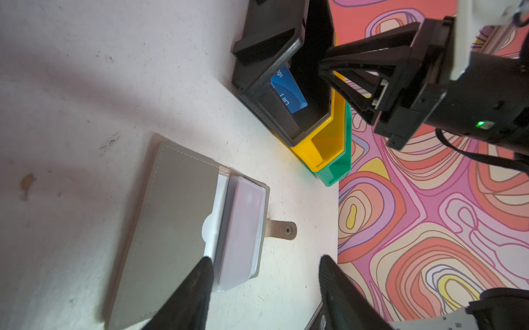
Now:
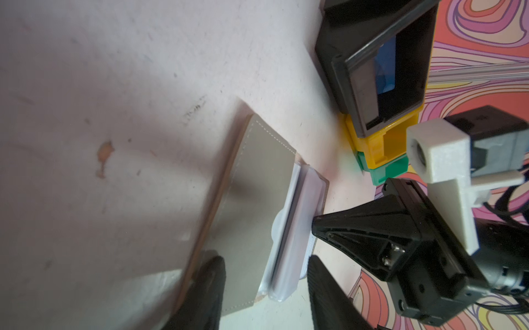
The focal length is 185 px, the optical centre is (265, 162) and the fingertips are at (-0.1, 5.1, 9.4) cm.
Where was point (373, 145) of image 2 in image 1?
[305, 151]
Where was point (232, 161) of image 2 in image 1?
[148, 179]
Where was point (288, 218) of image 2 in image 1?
[222, 222]
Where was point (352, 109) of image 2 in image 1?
[272, 125]
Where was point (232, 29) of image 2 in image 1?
[140, 81]
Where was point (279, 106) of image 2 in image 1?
[199, 131]
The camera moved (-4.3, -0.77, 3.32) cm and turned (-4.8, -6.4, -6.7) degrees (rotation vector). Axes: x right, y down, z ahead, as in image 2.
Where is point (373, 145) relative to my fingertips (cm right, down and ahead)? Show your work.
In image 1: (305, 151)
Lens distortion: small
With the camera's turn undone = (305, 151) rotated by (4.8, 6.4, 6.7) degrees = (330, 141)
Disparity in x = 330 - 373 = -43 px
Pixels from centre = 330 - 265 = 65 px
Depth = (focal length * move right - pixels from centre * move ahead) / disparity = (185 * (-4.3) - 65 * 3.32) / (-43) = (-795.5 - 215.8) / (-43) = -1011.3 / (-43) = 23.5 cm
Right of the camera: about 13.7 cm
Down from the camera: about -2.0 cm
Offset = (right, down, depth) - fingertips = (13.7, -2.0, 23.5) - (-0.1, 5.1, 9.4) = (13.8, -7.1, 14.1) cm
Would closing now pinch that exact spot? no
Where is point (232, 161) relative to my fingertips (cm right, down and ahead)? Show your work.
In image 1: (148, 179)
Lens distortion: small
With the camera's turn undone = (148, 179) rotated by (4.8, 6.4, 6.7) degrees = (175, 151)
Disparity in x = 175 - 232 = -57 px
Pixels from centre = 175 - 265 = -90 px
Depth = (focal length * move right - pixels from centre * move ahead) / disparity = (185 * (-4.3) - (-90) * 3.32) / (-57) = (-795.5 - (-298.8)) / (-57) = -496.7 / (-57) = 8.7 cm
Right of the camera = (x - centre x) * depth / focal length = (232 - 265) * 8.7 / 185 = -1.6 cm
Down from the camera = (y - centre y) * depth / focal length = (161 - 162) * 8.7 / 185 = 0.0 cm
Offset = (right, down, depth) - fingertips = (-1.6, 0.0, 8.7) - (-0.1, 5.1, 9.4) = (-1.5, -5.1, -0.7) cm
Would closing now pinch that exact spot? no
